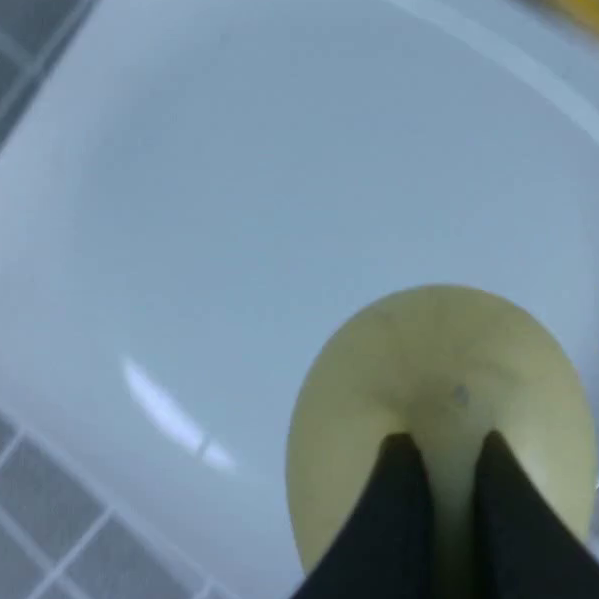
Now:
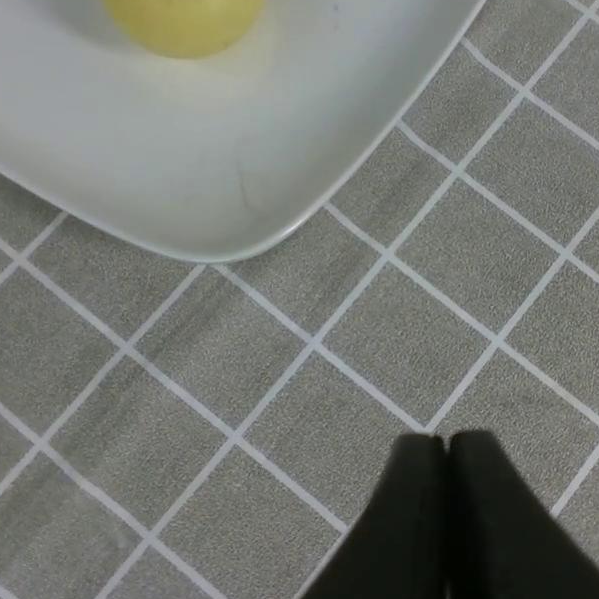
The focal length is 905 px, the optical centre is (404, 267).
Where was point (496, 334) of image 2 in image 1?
out of view
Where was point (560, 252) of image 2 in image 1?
out of view
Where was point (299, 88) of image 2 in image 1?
hidden
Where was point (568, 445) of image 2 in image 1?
out of view
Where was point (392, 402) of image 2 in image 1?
out of view
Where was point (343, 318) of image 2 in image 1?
out of view
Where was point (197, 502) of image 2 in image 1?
out of view
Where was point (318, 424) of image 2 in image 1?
out of view
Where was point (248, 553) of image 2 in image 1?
out of view
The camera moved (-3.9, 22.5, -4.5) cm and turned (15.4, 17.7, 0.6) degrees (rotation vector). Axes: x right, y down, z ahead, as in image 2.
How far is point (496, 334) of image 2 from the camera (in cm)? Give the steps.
Same point in image 1: out of view, so can't triangulate
Estimated depth ~ 31.4 cm
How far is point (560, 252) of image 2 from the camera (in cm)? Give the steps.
Same point in image 1: out of view, so can't triangulate
Estimated depth ~ 32.2 cm
